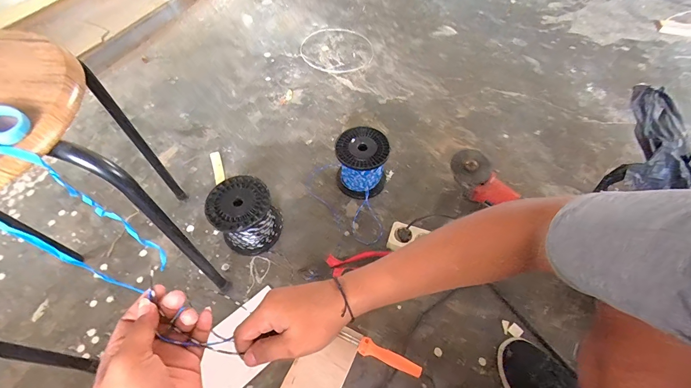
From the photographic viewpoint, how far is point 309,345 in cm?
31.5

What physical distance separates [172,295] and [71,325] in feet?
1.758

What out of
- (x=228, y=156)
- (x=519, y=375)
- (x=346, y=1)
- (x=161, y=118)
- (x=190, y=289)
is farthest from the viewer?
(x=346, y=1)

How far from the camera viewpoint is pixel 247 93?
1010 mm

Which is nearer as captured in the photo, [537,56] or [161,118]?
[161,118]

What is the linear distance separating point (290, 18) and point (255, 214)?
92.8 centimetres

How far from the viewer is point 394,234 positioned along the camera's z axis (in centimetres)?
70.2

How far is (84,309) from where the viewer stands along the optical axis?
0.657m

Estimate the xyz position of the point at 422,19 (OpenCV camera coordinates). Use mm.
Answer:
(281, -639, 1211)

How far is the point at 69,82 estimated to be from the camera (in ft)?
1.158

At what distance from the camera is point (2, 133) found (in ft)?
0.974

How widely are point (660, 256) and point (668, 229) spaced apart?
0.067ft

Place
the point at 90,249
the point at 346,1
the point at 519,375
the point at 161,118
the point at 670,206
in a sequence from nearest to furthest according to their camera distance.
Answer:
the point at 670,206, the point at 519,375, the point at 90,249, the point at 161,118, the point at 346,1

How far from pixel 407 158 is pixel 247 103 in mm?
503

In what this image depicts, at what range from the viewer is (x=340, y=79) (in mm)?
1044

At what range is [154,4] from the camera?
125.3cm

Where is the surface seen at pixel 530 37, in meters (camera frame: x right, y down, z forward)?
(0.640, -0.544, 1.144)

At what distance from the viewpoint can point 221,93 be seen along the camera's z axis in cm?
100.7

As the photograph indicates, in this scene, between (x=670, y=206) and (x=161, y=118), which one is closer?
(x=670, y=206)

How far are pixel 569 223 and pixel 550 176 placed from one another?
2.111 feet

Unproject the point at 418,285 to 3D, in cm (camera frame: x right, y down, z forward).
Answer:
(7.5, 9.5, 34.1)

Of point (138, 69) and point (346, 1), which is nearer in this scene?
point (138, 69)

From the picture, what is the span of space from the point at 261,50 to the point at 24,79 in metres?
0.857
